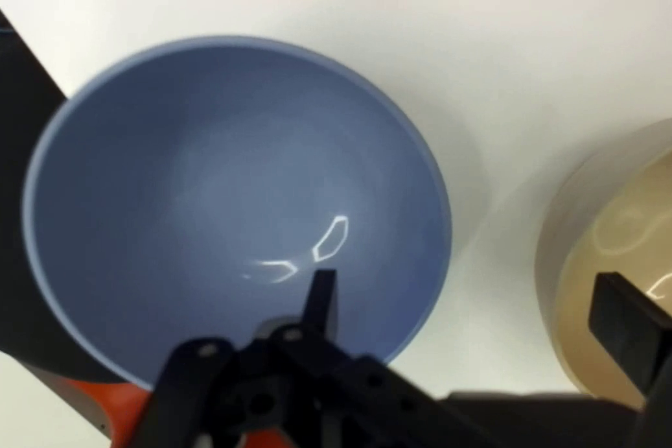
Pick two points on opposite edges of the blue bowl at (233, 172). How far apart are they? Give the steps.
Actual span ≈ 14.4 cm
Edge pixels: (23, 231), (442, 181)
Span in the image = √((442 - 23)² + (231 - 181)²) = 422 px
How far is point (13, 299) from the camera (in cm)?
57.0
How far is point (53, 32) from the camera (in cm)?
20.6
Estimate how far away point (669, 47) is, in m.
0.234
